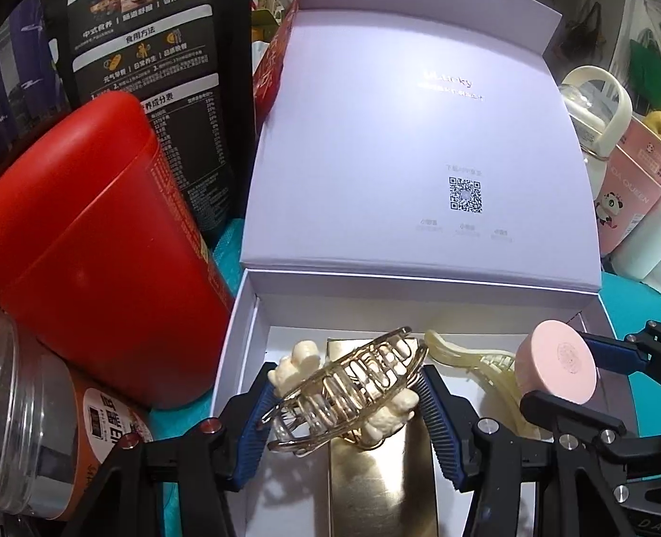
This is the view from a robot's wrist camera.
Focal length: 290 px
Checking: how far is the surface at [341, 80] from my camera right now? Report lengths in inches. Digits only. 5.9
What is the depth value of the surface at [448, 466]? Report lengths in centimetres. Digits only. 6.4
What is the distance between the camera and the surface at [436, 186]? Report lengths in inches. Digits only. 5.5
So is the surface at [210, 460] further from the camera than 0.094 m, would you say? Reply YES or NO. NO
